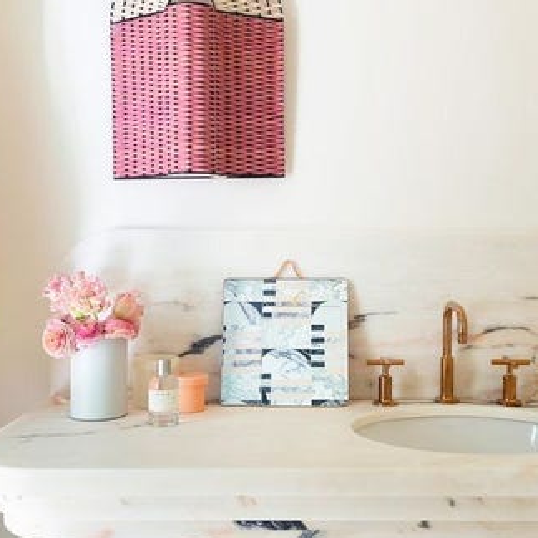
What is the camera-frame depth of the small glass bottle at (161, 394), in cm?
154.5
